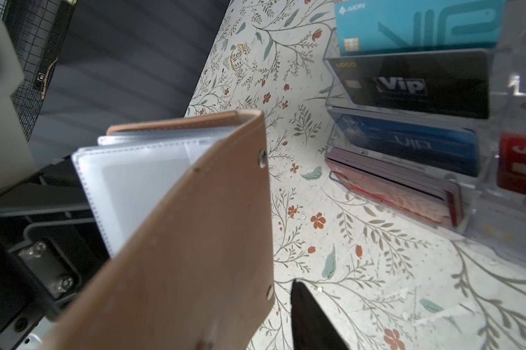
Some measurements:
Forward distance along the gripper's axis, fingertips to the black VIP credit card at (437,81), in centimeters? 7.4cm.
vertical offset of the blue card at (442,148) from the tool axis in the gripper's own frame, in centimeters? It's 3.1cm up in the gripper's frame.
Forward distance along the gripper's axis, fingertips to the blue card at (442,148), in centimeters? 6.6cm.
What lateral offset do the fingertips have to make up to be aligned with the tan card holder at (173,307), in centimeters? Around 1.7cm left.
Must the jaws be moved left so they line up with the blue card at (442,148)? no
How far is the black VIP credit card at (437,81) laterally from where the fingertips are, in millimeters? From here, 112mm right.
